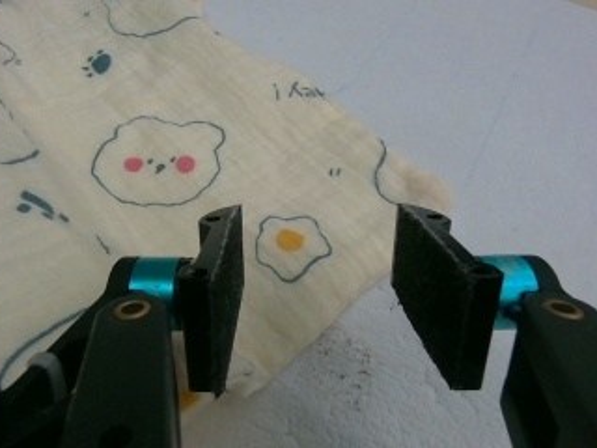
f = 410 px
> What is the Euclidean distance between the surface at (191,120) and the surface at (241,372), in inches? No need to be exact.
4 inches
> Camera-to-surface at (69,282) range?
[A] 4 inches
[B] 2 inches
A
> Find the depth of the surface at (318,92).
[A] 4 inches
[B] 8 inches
B
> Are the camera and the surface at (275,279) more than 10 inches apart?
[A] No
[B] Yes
A
